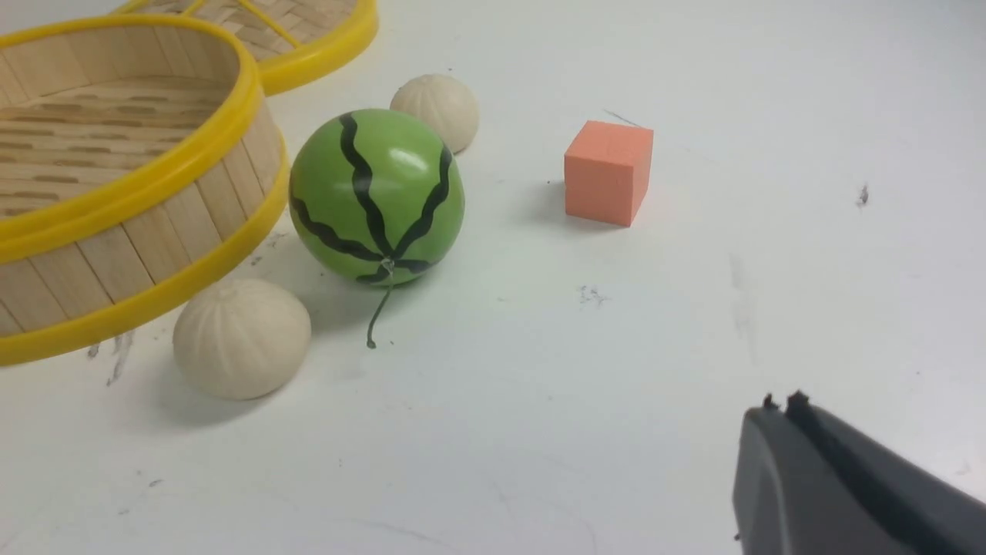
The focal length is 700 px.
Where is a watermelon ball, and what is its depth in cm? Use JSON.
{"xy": [378, 197], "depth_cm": 27.2}
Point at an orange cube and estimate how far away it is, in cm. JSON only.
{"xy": [607, 155], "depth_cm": 32.4}
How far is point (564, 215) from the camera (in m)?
0.349
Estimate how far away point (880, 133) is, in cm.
37.5
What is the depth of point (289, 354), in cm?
27.2
